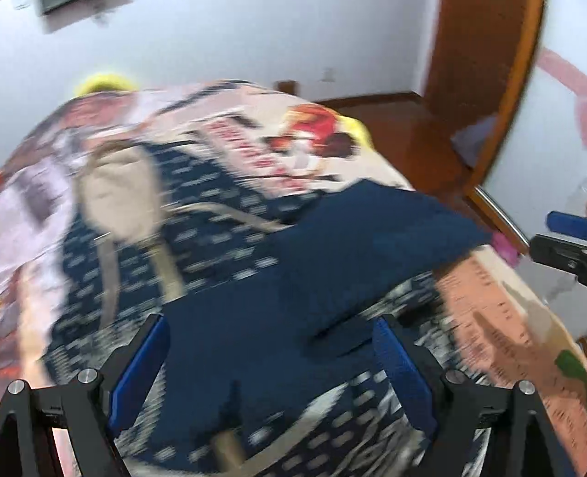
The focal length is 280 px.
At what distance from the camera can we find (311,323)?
246 mm

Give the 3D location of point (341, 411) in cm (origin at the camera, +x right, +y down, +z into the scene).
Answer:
(4.1, 14.1, 19.7)

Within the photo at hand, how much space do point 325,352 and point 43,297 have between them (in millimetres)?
368

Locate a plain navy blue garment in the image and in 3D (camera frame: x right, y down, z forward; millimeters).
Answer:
[316, 277], at (22, 37, 265)

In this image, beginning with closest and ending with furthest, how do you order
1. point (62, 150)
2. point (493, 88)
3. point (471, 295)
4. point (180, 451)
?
point (180, 451) → point (471, 295) → point (62, 150) → point (493, 88)

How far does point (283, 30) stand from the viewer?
121.4 centimetres

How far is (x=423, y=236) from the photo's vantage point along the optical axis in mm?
264

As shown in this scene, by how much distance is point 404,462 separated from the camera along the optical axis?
0.478 feet

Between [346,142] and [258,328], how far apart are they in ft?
1.097

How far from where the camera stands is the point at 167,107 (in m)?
0.518

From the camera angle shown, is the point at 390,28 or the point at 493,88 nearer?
the point at 493,88

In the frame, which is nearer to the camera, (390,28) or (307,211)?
(307,211)

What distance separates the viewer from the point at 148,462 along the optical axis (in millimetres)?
167

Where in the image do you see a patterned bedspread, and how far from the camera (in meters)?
(225,139), 0.418 meters

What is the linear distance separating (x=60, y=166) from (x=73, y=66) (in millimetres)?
938

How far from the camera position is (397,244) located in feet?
0.847

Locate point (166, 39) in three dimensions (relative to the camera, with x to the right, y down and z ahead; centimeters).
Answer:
(-57.0, -93.5, 97.8)

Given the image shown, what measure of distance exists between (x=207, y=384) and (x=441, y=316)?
22.5cm

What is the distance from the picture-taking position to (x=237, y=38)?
1.146 meters
